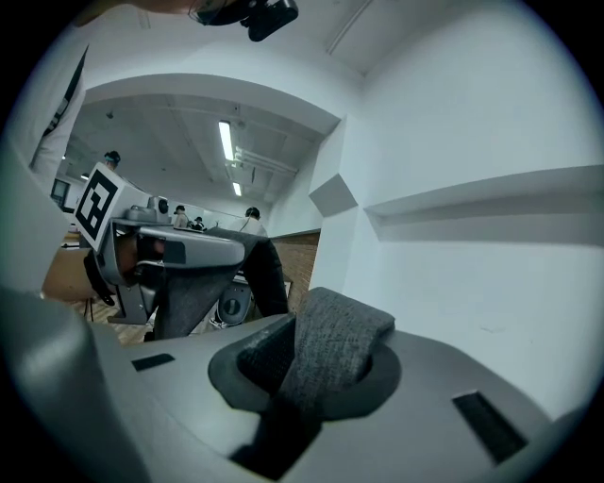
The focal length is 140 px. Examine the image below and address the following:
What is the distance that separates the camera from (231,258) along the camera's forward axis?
127 millimetres

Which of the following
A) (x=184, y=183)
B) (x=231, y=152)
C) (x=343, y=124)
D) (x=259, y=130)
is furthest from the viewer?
(x=184, y=183)

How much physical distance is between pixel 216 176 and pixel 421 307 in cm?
646.0

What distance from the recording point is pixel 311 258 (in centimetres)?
176.8

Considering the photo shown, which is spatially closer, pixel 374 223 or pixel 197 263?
pixel 197 263

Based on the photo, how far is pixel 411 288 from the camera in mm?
546

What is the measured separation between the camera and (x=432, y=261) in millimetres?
482

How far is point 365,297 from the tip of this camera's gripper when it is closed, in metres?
0.802

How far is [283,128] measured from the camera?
212.7 centimetres

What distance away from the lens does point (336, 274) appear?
31.81 inches

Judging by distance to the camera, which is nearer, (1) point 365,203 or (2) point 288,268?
(1) point 365,203

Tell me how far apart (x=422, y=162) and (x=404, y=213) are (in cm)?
28.4

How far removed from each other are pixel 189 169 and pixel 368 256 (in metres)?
6.802

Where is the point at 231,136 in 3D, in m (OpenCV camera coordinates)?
(-1.360, -2.071, 2.241)

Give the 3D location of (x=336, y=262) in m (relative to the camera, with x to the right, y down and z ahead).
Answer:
(0.211, 0.124, 0.843)

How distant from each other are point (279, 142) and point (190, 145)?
2.937m

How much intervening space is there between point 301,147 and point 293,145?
177 millimetres

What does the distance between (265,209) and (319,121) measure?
5.019m

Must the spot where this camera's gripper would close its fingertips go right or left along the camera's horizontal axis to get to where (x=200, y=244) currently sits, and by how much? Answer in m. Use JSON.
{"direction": "left", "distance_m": 0.078}

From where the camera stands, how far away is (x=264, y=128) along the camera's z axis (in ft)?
7.351

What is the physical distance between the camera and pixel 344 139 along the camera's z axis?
2.425ft

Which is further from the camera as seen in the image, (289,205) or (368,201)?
(289,205)

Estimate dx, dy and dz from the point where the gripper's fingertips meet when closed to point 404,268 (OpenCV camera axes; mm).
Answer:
(515, 76, 503)

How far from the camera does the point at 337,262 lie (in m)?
0.831

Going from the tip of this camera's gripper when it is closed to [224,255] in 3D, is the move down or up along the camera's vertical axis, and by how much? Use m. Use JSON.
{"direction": "up", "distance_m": 0.041}

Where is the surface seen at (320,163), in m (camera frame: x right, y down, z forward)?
(0.150, -0.624, 1.042)

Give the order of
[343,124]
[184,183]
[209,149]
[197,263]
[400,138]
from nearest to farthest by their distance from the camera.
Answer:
[197,263] → [400,138] → [343,124] → [209,149] → [184,183]
